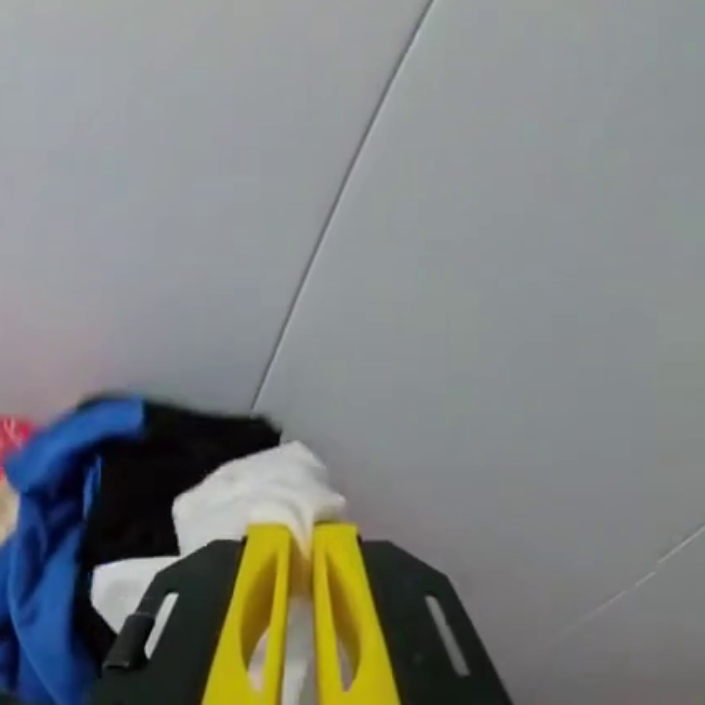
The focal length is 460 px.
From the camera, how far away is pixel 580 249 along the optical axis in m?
0.506

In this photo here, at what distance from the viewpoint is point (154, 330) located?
0.646 m

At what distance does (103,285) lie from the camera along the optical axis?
634mm

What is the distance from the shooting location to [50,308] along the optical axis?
66.3cm

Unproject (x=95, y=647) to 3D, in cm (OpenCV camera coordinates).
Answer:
(-26.0, 27.5, 34.7)

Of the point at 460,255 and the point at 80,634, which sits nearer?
the point at 80,634

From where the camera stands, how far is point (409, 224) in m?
0.538

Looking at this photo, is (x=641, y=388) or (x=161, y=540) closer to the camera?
(x=161, y=540)

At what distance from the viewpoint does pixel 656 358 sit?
522mm

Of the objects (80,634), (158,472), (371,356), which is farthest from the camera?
(371,356)

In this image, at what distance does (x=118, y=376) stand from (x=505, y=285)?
56.6 centimetres

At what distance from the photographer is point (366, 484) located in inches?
26.50

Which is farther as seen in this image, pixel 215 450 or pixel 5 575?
pixel 215 450

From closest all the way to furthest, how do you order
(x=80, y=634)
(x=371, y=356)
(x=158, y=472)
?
1. (x=80, y=634)
2. (x=158, y=472)
3. (x=371, y=356)

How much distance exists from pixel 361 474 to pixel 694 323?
492 millimetres

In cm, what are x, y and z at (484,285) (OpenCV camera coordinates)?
(14.9, -8.2, 54.5)

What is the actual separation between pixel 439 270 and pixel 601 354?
21.6cm

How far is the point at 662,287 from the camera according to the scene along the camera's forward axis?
495mm

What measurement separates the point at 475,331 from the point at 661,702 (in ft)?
2.996

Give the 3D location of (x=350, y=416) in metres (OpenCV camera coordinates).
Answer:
(-0.003, 0.086, 0.639)

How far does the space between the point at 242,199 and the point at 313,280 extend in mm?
130

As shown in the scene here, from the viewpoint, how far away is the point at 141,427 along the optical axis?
0.492 m

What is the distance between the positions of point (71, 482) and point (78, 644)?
0.593 feet
